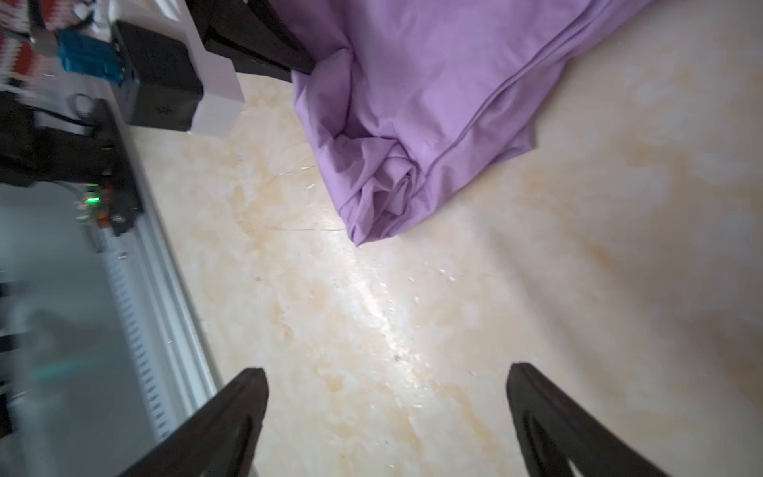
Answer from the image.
The horizontal and vertical correction to target the cloth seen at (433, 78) is 1.3 inches to the right and 3.8 inches up.
For the fingertips to be even with the cloth, the arm must advance 5.6 inches.
